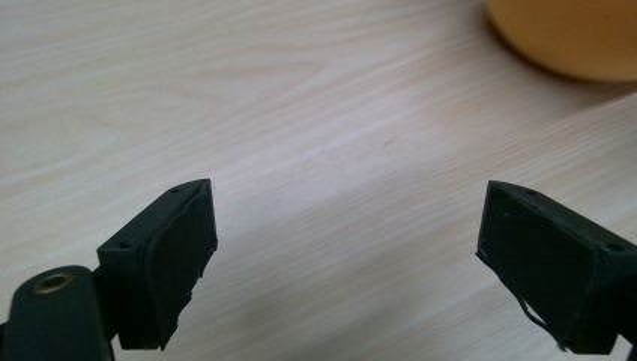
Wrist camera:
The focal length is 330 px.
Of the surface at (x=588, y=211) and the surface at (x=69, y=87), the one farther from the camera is the surface at (x=69, y=87).
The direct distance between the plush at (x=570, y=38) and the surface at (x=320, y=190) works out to 13.6 centimeters.
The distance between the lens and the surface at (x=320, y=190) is 14.4 centimeters.
